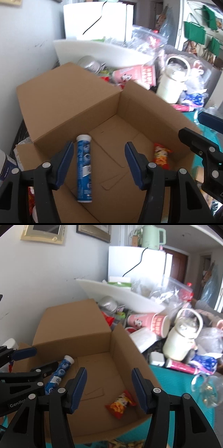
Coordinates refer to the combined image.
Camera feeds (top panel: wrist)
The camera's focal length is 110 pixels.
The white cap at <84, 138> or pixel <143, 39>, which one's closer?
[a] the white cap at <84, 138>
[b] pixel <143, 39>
[a] the white cap at <84, 138>
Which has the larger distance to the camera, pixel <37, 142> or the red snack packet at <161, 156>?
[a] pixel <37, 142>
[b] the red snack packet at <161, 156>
[b] the red snack packet at <161, 156>
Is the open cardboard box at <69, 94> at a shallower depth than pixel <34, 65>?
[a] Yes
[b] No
[a] Yes
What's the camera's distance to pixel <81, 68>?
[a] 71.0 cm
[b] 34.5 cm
[b] 34.5 cm
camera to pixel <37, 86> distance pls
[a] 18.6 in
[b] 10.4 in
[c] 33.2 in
[b] 10.4 in
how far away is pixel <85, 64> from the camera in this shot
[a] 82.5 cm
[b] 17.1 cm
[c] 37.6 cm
[c] 37.6 cm
